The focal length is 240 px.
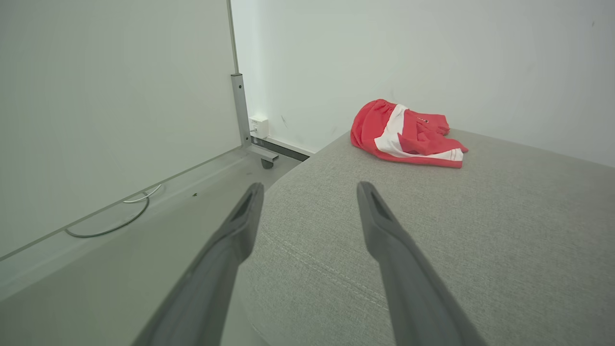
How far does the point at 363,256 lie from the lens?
262 millimetres

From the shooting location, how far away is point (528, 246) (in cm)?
24.3

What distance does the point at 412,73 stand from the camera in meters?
0.683

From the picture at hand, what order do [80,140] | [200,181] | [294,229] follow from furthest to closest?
1. [200,181]
2. [80,140]
3. [294,229]

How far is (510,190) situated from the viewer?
31.0cm

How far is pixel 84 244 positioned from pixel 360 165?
0.816 m

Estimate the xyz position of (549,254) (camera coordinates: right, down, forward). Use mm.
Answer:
(255, 76, 233)

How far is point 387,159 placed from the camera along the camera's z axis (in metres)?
0.383

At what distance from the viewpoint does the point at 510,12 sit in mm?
515

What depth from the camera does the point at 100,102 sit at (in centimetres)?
59.3

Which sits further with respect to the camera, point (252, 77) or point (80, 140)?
point (252, 77)

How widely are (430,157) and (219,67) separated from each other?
2.550ft

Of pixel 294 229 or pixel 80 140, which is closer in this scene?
pixel 294 229

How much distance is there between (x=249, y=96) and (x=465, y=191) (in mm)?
1012

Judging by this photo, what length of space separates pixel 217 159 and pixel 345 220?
37.65 inches

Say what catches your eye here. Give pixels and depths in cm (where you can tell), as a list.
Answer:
- cable (124, 225)
- pale panel (110, 100): 60.8 cm

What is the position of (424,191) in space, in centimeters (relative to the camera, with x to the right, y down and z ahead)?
(16.1, 1.2, 32.2)

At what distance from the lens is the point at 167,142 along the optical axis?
76.7 centimetres
